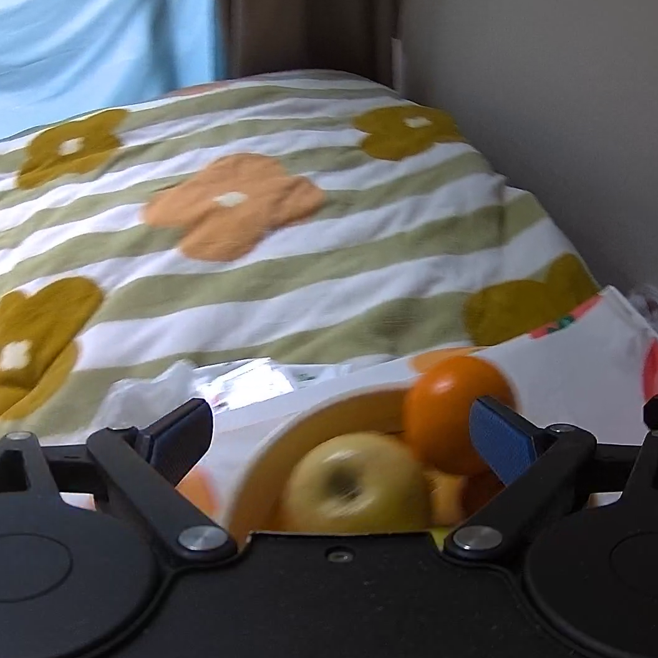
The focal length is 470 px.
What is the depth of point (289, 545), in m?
0.062
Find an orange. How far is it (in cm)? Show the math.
Pixel: (436, 402)
Endpoints: (430, 466), (479, 358)
Apparent size = √((479 - 430)² + (466 - 358)²) = 119 px
Real size ≈ 5.7 cm
Distance = focal length · real size / apparent size = 470 · 5.7 / 119 = 22.5 cm
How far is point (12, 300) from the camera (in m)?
0.574
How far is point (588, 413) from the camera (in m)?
0.279
